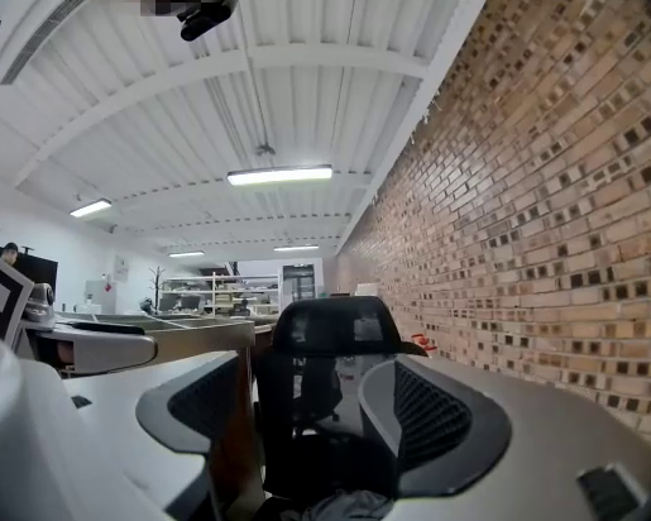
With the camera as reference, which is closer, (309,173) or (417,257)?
(417,257)

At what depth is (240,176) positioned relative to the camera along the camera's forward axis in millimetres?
1858

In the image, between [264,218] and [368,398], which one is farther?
[264,218]

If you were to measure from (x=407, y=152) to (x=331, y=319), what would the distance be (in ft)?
5.54

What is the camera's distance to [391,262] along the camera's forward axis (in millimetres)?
2107

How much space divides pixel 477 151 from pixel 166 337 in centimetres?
150.1

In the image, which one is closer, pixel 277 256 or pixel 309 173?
pixel 309 173

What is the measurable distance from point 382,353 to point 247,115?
2.20 meters

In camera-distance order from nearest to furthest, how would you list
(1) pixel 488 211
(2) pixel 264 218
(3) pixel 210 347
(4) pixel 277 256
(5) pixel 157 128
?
1. (3) pixel 210 347
2. (1) pixel 488 211
3. (5) pixel 157 128
4. (2) pixel 264 218
5. (4) pixel 277 256

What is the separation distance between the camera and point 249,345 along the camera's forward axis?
0.55 m

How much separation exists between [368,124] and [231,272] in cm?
486.7

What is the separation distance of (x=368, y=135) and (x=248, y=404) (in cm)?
251.7

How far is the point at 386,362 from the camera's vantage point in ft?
1.56

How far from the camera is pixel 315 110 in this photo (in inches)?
62.65

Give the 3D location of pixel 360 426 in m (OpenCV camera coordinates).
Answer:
(0.101, 0.450, 0.419)

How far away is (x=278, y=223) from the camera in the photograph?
13.651ft

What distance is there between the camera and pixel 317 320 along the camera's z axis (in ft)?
1.76

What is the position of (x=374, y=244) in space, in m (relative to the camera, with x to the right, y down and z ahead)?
(0.686, -0.219, 2.611)

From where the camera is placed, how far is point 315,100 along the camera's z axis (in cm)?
147.2

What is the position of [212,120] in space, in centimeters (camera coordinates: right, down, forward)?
(-113.0, -142.9, 149.6)

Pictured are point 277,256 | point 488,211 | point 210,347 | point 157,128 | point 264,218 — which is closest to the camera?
point 210,347

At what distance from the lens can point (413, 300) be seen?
5.368 feet

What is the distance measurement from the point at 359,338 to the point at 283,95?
197.7 centimetres
